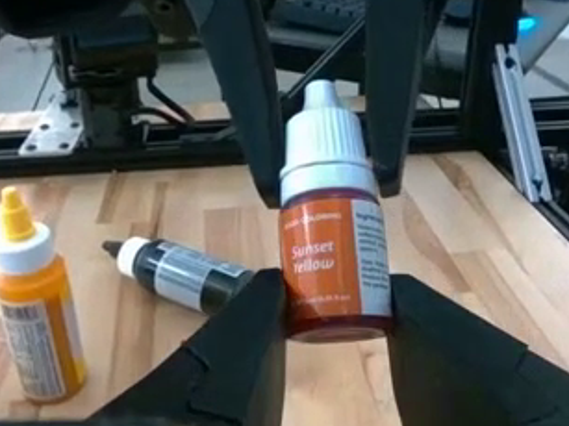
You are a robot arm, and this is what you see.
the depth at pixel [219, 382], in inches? 2.6 in
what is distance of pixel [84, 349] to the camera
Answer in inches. 14.1 in
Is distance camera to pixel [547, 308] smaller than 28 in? Yes
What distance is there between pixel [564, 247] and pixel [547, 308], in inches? 3.3 in
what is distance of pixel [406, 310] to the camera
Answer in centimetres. 9.1 cm
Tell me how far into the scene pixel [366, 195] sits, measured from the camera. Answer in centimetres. 10.3 cm
